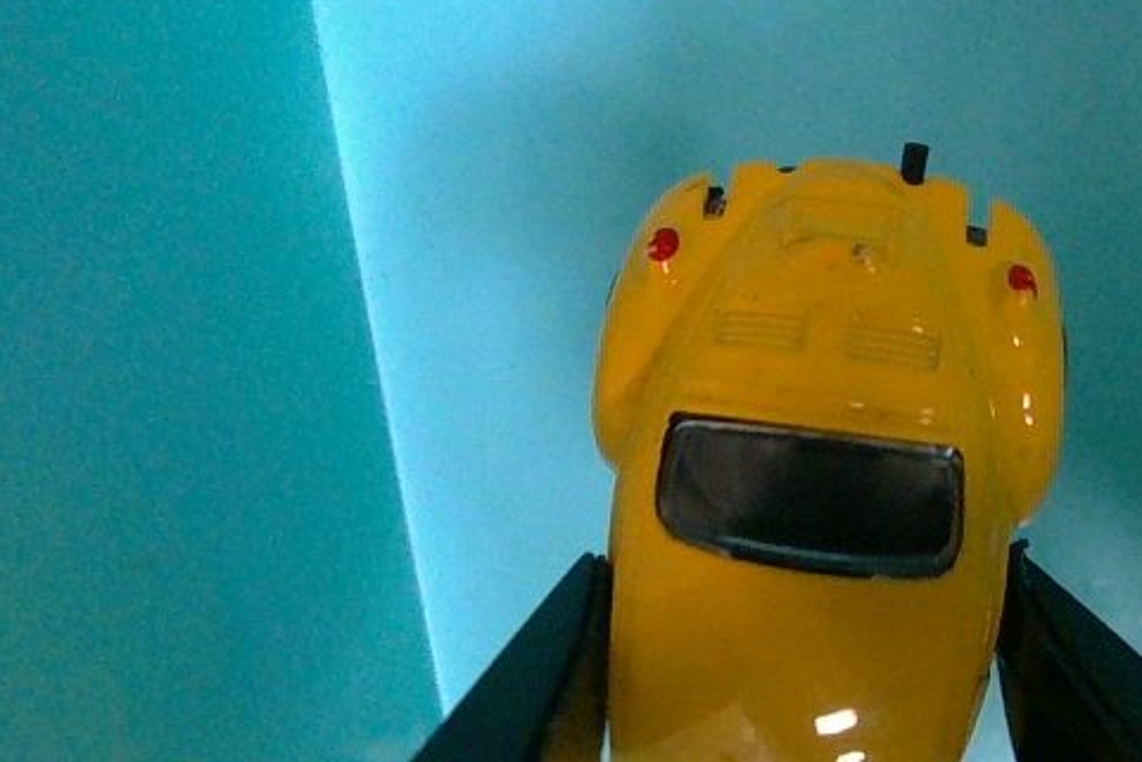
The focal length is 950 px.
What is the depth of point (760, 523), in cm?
8.1
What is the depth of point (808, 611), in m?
0.081
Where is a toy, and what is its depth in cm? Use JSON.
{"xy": [829, 381], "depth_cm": 8.1}
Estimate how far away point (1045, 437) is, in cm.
8.6
